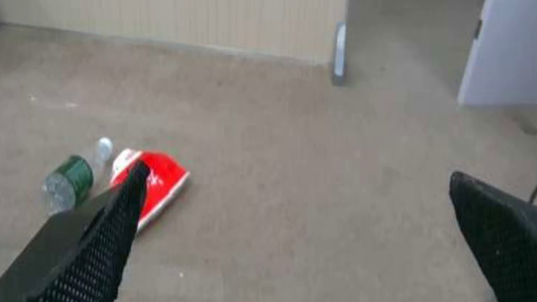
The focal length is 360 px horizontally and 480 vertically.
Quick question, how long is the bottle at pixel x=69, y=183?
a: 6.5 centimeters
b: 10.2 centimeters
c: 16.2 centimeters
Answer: c
